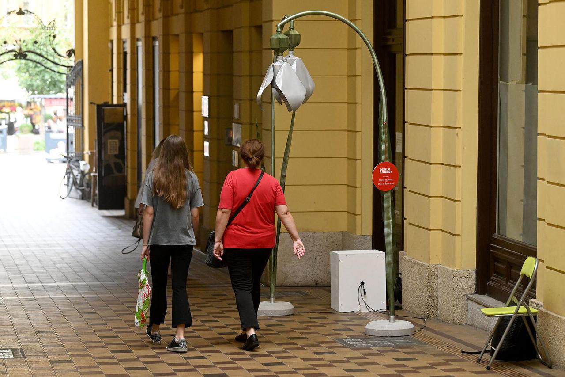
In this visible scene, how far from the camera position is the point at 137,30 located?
2198cm

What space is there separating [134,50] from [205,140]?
6.87 meters

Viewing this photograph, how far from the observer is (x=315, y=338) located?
9.22 metres

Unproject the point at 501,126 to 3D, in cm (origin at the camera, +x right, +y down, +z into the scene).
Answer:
(207, -59, 964)

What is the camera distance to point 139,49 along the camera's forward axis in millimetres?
22094

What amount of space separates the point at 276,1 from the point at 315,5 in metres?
0.49

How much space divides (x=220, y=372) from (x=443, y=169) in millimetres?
3308

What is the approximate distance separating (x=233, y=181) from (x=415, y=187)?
234 cm

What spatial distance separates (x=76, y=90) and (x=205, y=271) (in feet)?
48.5

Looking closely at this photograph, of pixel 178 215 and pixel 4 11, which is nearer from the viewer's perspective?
pixel 178 215

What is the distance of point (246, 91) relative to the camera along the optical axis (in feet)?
46.2

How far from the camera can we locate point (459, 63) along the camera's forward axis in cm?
965

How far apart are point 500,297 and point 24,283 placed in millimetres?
6280

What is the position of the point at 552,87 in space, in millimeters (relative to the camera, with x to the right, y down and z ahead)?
(2088, -782, 7887)

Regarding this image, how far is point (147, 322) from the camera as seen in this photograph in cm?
1009

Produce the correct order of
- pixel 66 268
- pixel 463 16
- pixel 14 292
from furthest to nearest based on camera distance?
pixel 66 268 > pixel 14 292 > pixel 463 16

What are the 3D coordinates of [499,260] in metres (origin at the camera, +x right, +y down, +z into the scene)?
(2.04, 0.68, 9.56)

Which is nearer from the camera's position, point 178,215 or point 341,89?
point 178,215

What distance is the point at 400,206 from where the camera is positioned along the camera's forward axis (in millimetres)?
11953

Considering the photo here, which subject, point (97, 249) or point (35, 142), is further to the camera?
point (35, 142)

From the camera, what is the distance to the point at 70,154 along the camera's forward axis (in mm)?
28234

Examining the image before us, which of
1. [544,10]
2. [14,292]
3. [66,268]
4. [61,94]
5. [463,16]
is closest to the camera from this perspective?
[544,10]

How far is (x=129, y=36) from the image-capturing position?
22.7 metres
